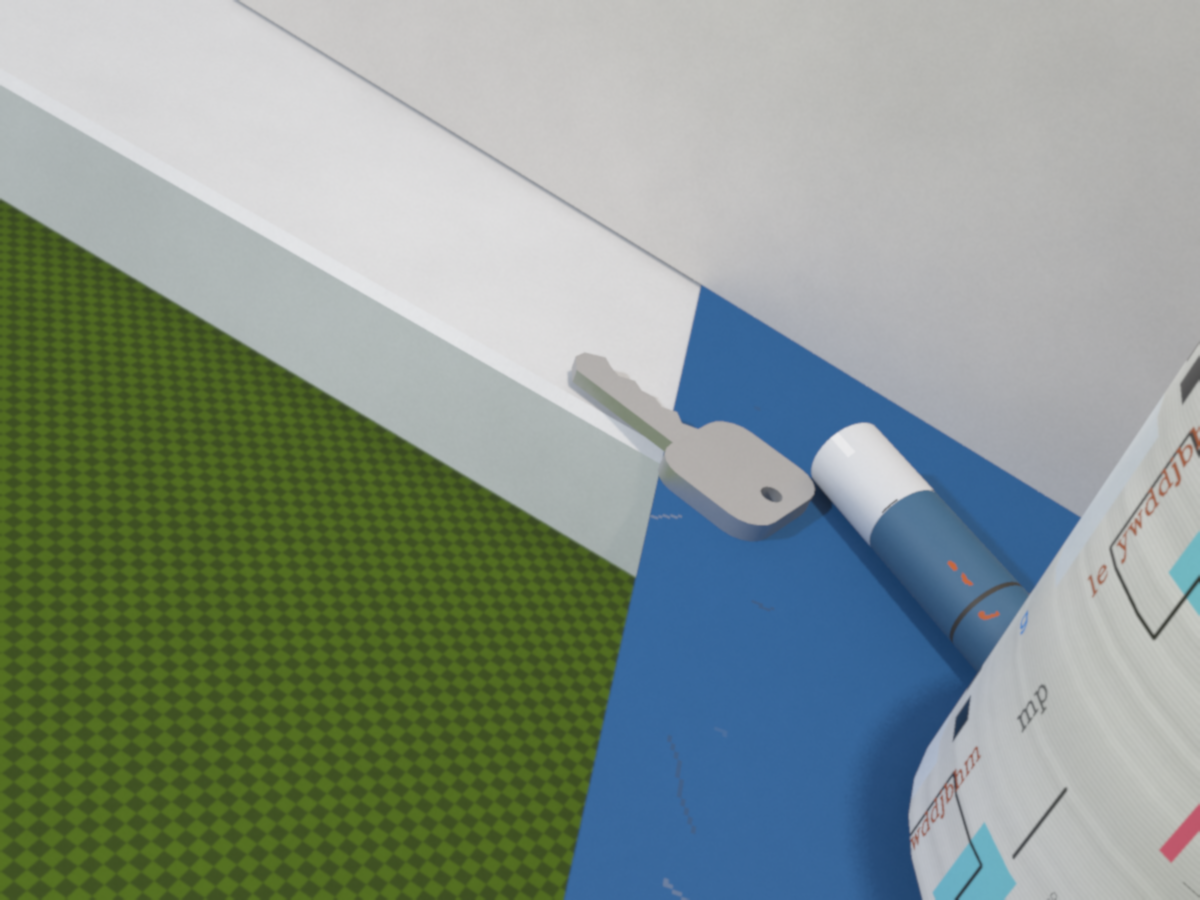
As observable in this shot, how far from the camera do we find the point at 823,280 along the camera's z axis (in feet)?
0.946

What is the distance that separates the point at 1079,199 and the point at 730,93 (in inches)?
2.77

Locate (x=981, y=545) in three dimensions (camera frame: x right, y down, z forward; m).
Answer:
(0.062, 0.015, 0.234)

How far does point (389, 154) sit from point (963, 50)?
0.399 ft

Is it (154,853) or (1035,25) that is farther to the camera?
(154,853)

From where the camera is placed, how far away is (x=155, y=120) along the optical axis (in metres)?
0.290

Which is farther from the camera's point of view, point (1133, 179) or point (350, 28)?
point (350, 28)

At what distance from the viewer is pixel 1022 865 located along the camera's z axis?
0.543ft

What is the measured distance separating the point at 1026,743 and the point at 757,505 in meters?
0.082

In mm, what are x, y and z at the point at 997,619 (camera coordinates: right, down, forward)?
(61, 26, 223)

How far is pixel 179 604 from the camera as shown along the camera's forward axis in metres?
1.108

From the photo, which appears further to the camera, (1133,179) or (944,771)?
(1133,179)

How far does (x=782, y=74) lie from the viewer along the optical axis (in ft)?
0.907

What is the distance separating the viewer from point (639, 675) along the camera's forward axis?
207mm

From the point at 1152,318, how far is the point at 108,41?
0.721 feet

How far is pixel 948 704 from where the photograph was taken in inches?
8.78

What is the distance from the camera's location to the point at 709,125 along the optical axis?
0.289 meters
